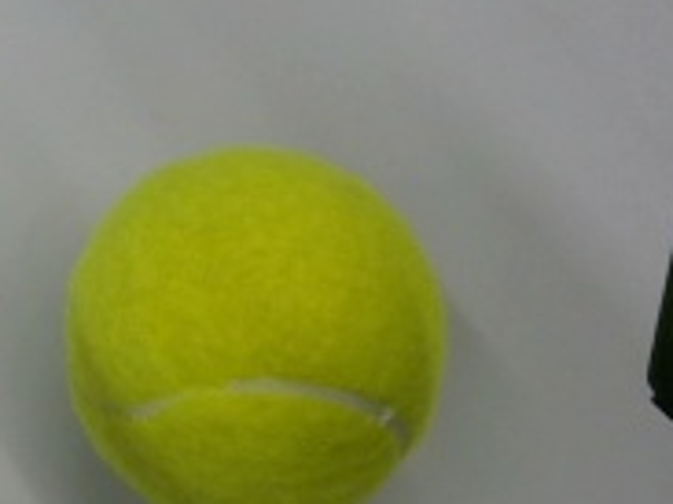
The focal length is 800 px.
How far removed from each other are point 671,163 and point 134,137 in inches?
5.30

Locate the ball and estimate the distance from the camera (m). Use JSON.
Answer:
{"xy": [255, 340], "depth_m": 0.116}

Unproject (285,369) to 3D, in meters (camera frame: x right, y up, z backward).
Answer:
(-0.008, -0.017, -0.116)

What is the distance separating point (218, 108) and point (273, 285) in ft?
0.296

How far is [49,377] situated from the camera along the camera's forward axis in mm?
168

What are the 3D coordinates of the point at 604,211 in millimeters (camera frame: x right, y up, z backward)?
(64, 10, -208)

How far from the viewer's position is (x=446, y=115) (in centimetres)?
20.8

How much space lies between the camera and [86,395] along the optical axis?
12.8cm

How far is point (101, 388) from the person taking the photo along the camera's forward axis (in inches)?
4.89

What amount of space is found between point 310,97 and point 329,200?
80mm

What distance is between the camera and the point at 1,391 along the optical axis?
0.165 metres

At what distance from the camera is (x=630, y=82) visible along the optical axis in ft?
0.727

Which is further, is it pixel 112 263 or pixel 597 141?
pixel 597 141

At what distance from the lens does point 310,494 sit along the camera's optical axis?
0.402ft

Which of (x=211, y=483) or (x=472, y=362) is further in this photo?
(x=472, y=362)

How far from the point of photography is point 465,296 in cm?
19.4

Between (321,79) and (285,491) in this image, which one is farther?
(321,79)

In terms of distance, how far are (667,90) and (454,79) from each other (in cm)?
5.7
